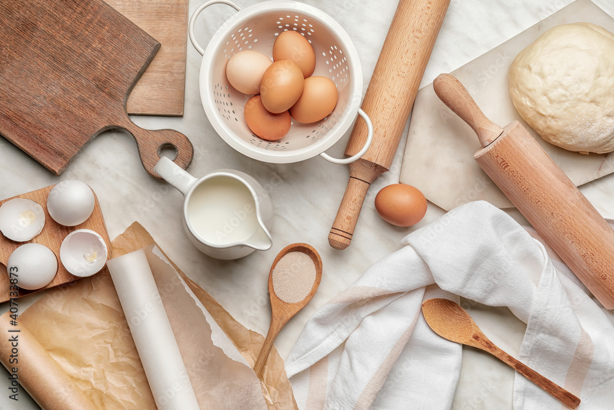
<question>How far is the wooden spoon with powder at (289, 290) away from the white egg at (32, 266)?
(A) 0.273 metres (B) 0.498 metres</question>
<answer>(A)</answer>
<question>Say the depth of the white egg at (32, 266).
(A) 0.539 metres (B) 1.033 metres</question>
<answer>(A)</answer>
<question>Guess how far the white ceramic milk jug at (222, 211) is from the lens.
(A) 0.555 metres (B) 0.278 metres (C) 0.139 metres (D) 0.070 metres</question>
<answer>(A)</answer>
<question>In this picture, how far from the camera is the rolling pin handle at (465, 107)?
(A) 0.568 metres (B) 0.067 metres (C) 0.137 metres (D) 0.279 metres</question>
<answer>(A)</answer>
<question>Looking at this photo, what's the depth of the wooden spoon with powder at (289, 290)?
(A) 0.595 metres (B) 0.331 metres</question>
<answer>(A)</answer>
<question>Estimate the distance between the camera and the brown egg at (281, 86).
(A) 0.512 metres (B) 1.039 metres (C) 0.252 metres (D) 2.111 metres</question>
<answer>(A)</answer>
